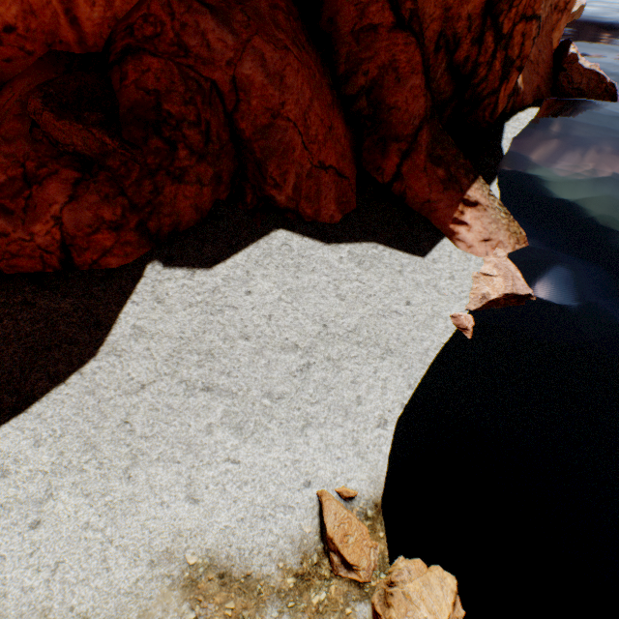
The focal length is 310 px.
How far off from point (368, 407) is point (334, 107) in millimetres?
10143

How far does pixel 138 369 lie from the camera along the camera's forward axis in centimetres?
708

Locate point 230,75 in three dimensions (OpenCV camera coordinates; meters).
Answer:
(-2.22, -6.57, 8.71)

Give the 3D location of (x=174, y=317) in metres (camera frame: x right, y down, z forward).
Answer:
(-3.35, 0.20, 7.69)

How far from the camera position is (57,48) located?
873 centimetres

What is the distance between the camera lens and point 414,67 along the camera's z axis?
11.3 metres

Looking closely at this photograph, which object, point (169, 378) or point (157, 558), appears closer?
point (157, 558)

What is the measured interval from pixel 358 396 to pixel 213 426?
360 centimetres

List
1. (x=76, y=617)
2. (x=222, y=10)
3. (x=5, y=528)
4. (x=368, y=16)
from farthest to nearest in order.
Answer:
(x=368, y=16)
(x=222, y=10)
(x=5, y=528)
(x=76, y=617)

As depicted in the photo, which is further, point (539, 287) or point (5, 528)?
point (539, 287)

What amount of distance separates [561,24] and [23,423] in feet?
153

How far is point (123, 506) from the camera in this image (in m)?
5.80

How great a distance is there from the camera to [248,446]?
675 cm

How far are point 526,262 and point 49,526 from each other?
1567cm

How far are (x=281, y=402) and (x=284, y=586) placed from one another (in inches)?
131

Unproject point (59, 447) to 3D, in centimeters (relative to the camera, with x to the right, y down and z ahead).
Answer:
(-500, 276, 619)

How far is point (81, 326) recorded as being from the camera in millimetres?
7340

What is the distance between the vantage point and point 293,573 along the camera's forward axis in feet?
18.9

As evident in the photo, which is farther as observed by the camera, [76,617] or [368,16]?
[368,16]

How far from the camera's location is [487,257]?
11992mm

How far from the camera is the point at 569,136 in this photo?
1939cm

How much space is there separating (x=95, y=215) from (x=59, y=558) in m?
6.94

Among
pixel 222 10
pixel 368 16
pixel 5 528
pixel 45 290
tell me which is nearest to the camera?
pixel 5 528
